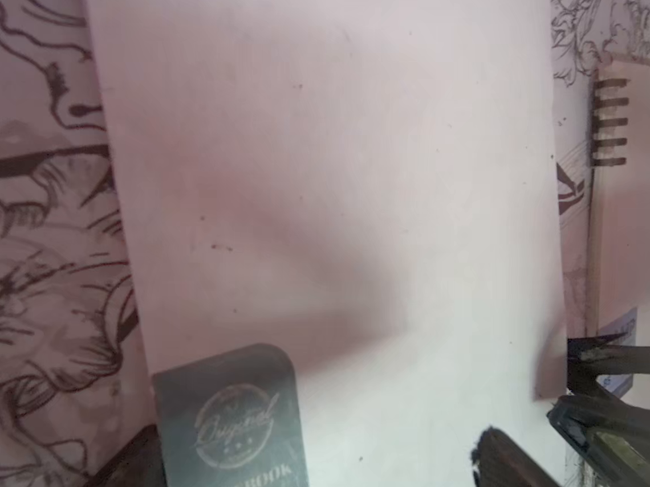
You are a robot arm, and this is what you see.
**Can you tell how far the grey label @ 234,460 is from the camera?**
about 0.102 metres

**Based on this photo, what's the distance between point 238,221 and the grey label @ 234,460?**
about 0.059 metres

**Roughly how far is point 174,478 from point 236,289 in the actual scene?**
about 0.045 metres

**Any idea how far point 13,445 is from point 63,372?**
about 0.016 metres

**please estimate depth for point 13,445**
about 0.080 metres

**Check whether the distance from the camera to point 207,64 is below 0.1 metres. (Y/N)**
Y

**How far back from the lens is point 174,478?**
about 0.095 metres

